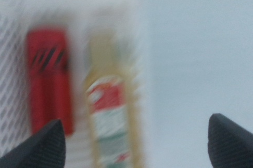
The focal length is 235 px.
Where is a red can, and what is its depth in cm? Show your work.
Position in the image: (48, 80)
Endpoints: (29, 83), (70, 80)
Span in pixels = √((70 − 29)² + (83 − 80)²) = 41 px
Real span ≈ 4.7 cm
Distance = focal length × real span / span in pixels = 235 × 4.7 / 41 = 26.9 cm
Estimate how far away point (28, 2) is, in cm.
30.2
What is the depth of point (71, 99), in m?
0.295
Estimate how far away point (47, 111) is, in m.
0.273
